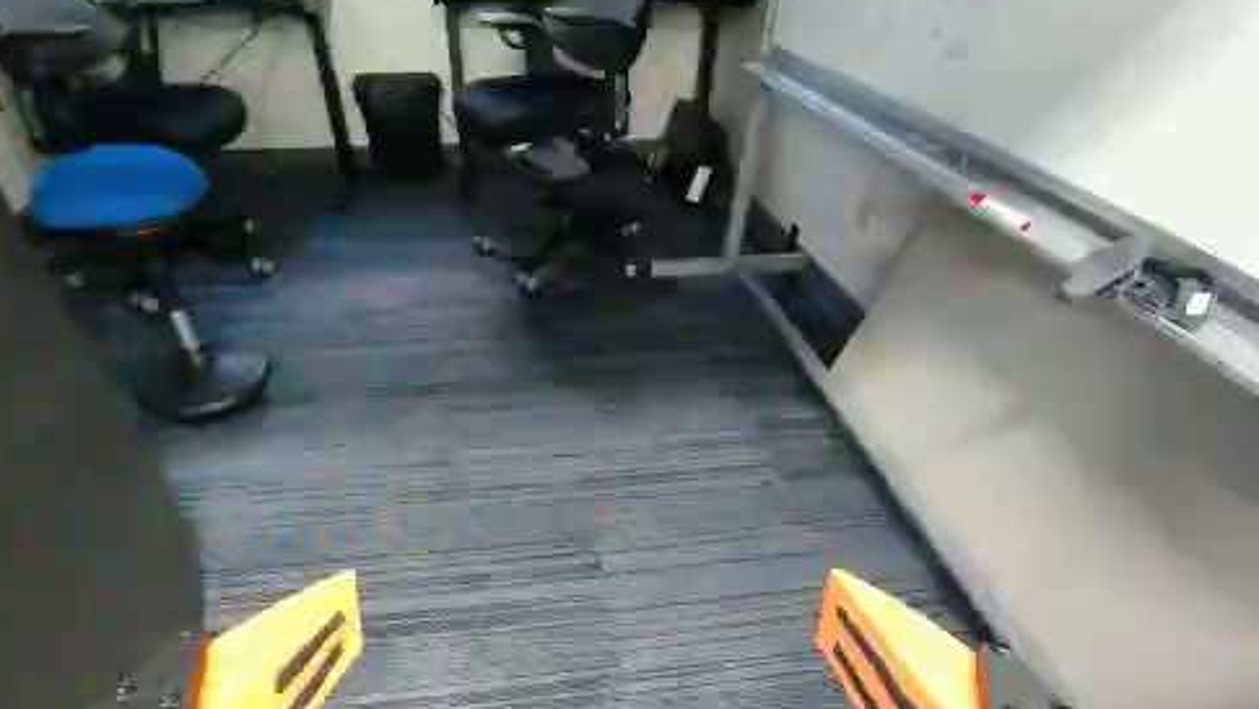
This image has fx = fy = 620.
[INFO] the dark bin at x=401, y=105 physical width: 300 millimetres
